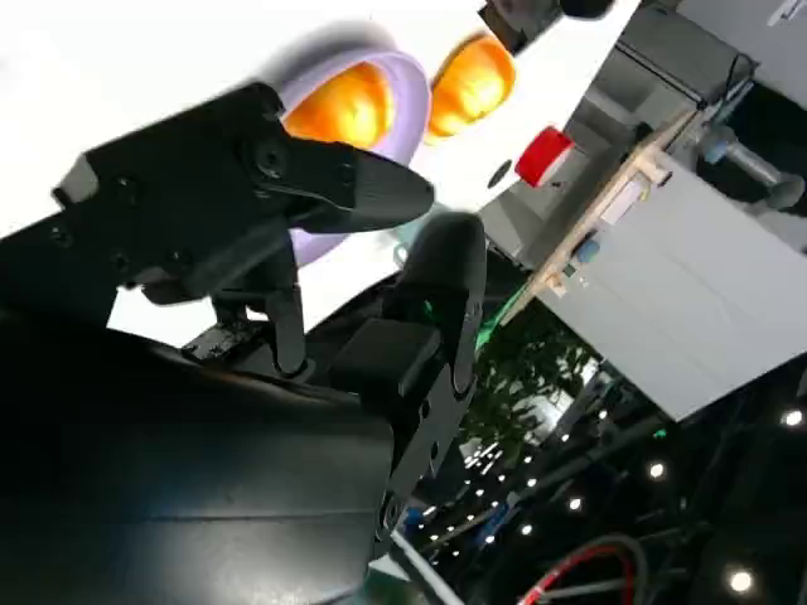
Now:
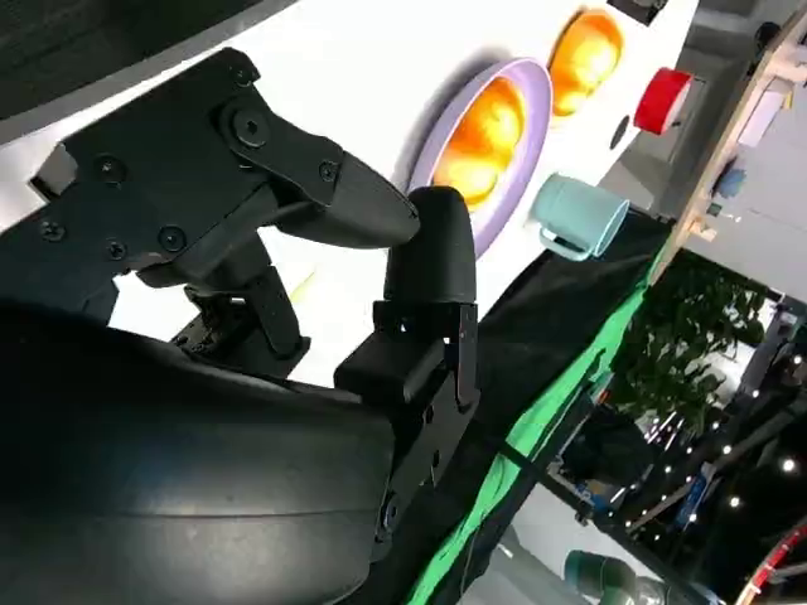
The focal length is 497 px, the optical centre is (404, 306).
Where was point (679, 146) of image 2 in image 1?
[553, 207]
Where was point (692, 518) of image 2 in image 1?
[489, 540]
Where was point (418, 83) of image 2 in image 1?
[263, 33]
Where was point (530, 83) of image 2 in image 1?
[408, 85]
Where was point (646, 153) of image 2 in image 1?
[524, 203]
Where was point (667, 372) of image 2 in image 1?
[498, 406]
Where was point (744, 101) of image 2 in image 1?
[613, 183]
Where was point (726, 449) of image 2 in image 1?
[531, 482]
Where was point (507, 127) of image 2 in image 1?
[365, 123]
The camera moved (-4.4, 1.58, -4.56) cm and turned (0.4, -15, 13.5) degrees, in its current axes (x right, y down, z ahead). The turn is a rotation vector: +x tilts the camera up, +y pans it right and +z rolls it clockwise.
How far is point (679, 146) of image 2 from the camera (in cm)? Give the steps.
Match in image 1: (553, 207)
Lens distortion: small
Corrected for the turn = (553, 207) rotated by (-0.4, 15, -13.5) degrees = (677, 147)
Shift in x = 677 - 679 = -2 px, too small to triangulate
Estimated depth: about 212.0 cm
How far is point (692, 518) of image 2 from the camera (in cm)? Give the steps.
Match in image 1: (489, 540)
Lens distortion: small
Corrected for the turn = (489, 540) rotated by (-0.4, 15, -13.5) degrees = (693, 523)
Shift in y = 523 - 518 = 5 px, too small to triangulate
Estimated depth: about 466.0 cm
